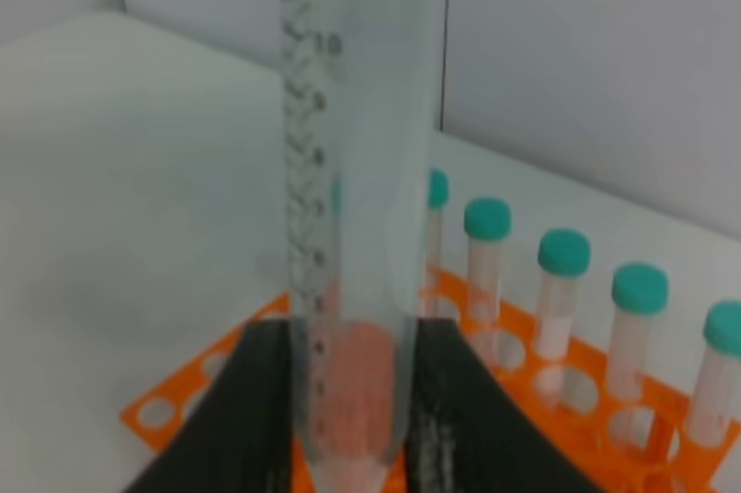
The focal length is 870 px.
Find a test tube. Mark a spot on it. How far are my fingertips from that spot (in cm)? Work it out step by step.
Where the fingertips would meet: at (339, 376), depth ≈ 12.0 cm
Test tube: at (565, 251), depth ≈ 38.8 cm
Ahead = object depth - fingertip depth = 38.8 - 12.0 = 26.8 cm
Right of the fingertips ≈ 10.5 cm
Down from the fingertips ≈ 1.1 cm
Total distance = √(ahead² + right² + down²) = √(26.8² + 10.5² + 1.1²) = 28.8 cm
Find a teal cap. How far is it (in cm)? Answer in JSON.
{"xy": [737, 326], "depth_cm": 35.1}
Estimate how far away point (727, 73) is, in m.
0.509
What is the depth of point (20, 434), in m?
0.095
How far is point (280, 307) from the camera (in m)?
0.503
